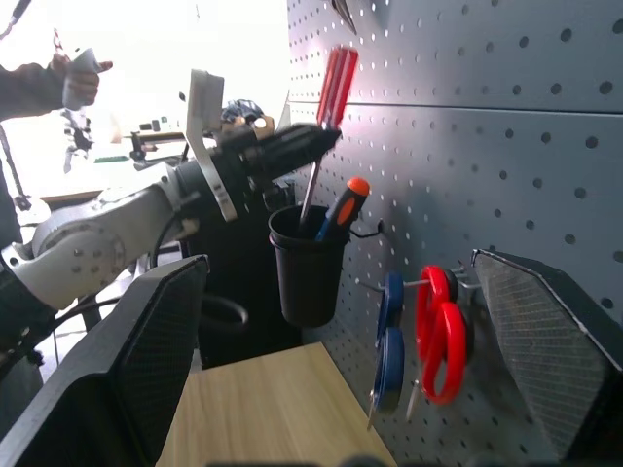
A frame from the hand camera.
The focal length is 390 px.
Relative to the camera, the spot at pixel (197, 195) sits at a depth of 31.5 cm.
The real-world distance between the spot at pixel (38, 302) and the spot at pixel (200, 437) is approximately 30.1 cm.
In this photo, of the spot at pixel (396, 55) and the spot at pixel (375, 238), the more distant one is the spot at pixel (375, 238).
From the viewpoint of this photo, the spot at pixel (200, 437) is 47.8 cm away.
